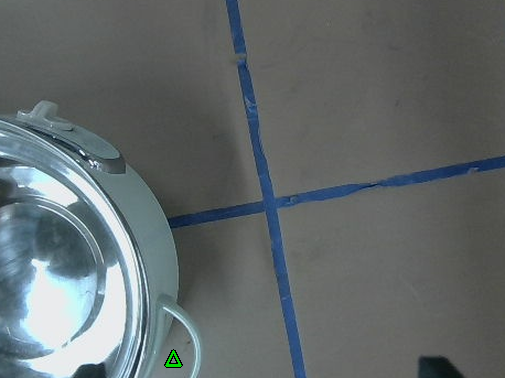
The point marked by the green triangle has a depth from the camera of 46 cm.
